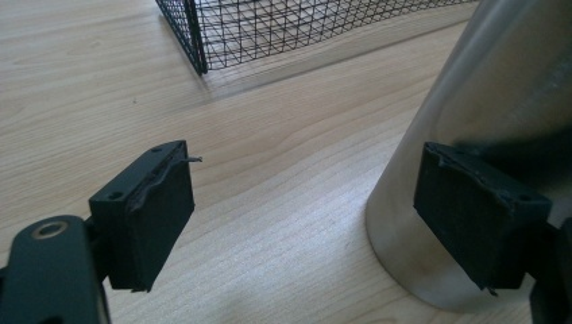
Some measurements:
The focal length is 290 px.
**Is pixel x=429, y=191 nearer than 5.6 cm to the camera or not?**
Nope.

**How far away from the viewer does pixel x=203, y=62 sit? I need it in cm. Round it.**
Roughly 22 cm.

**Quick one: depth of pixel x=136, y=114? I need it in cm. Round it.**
Roughly 22 cm.

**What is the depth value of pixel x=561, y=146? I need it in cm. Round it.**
Roughly 7 cm.

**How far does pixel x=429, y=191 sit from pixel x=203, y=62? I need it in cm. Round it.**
Roughly 19 cm.

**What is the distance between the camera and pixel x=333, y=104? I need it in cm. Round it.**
Roughly 23 cm.

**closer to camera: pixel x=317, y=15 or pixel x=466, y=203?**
Pixel x=466, y=203.

